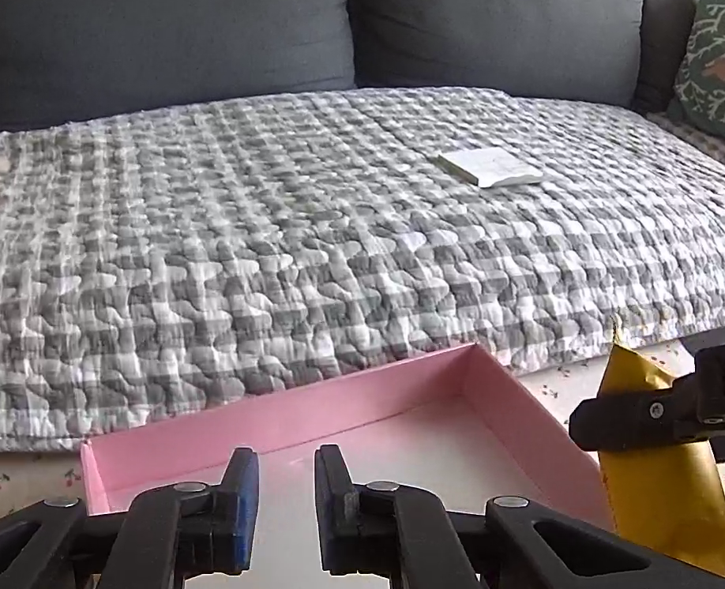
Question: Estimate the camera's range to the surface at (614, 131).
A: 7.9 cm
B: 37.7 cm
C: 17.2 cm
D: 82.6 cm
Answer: D

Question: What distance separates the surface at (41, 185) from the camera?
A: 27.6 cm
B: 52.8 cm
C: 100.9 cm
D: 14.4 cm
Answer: B

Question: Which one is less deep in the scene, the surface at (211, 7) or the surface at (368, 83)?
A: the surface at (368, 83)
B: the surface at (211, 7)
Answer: B

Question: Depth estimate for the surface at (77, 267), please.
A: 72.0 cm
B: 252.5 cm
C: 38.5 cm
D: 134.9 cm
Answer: C

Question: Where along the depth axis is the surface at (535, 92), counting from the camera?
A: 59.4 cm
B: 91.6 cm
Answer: B

